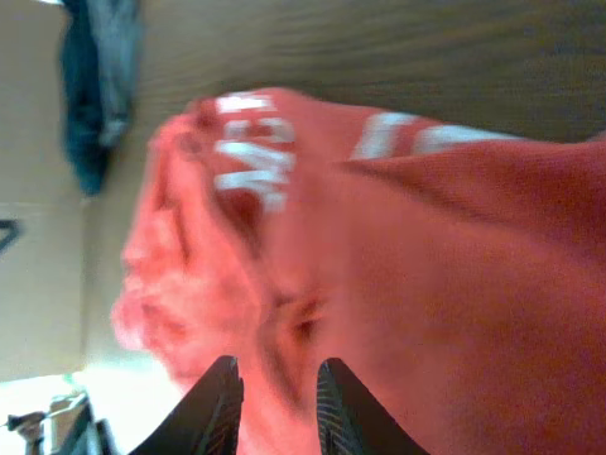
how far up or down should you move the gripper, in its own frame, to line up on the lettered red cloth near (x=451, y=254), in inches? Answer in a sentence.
It's 0.9 in up.
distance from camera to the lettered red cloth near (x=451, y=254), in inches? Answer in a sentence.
I'd say 3.9 in.
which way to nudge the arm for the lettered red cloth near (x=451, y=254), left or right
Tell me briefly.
My answer: right.
